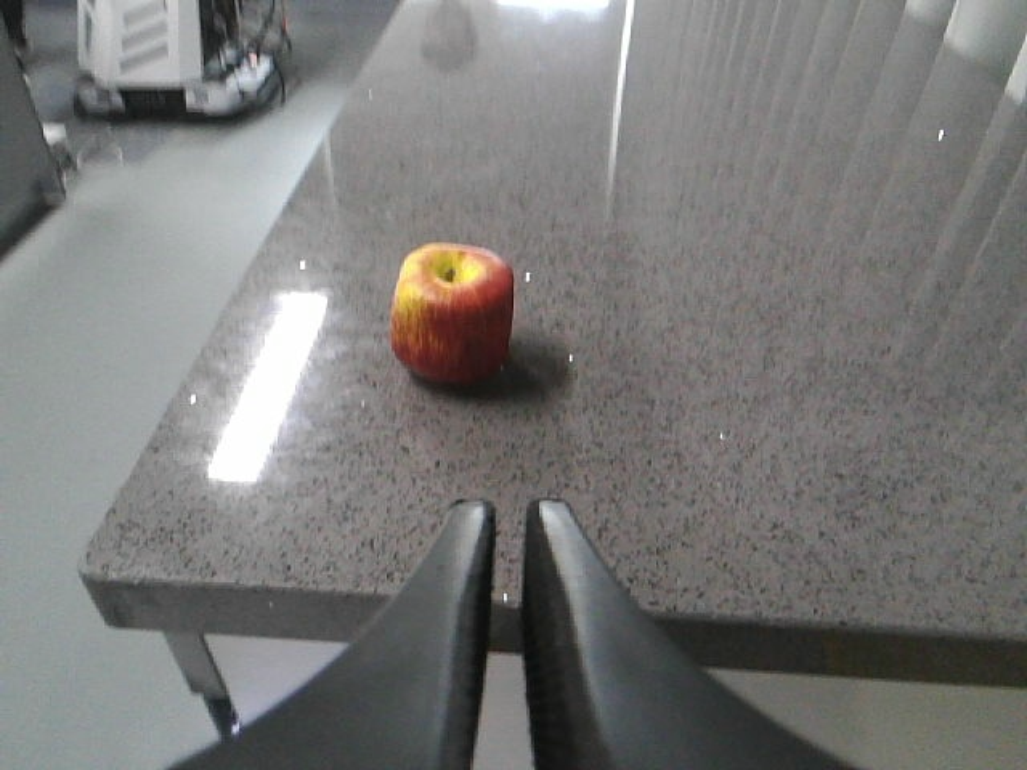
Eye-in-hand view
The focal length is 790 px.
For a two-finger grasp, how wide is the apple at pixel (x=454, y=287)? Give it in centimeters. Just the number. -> 6.1
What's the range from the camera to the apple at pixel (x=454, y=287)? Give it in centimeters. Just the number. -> 40.1
